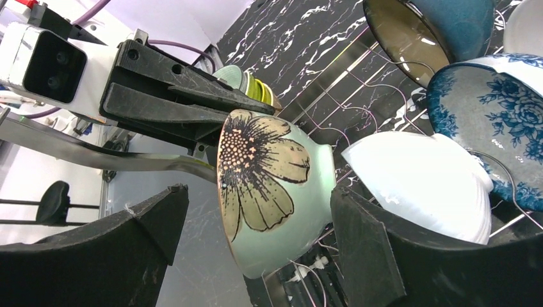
Could you tell me how far to the left or right the blue-patterned bowl seen at (502, 73) is from the fingers, in m? Count right as positive. +0.149
Does the ray from the fingers go within 0.05 m of the white bowl seen at (426, 180)? no
Distance from the jaw tips to the white bowl seen at (426, 180) along the approach axis, in m? 0.011
What's the spacing between the jaw tips and the pale green flower-painted bowl seen at (276, 172), in m? 0.017
Would the hand remain short of the blue-patterned bowl seen at (502, 73) following a 0.1 m forward move along its axis? no
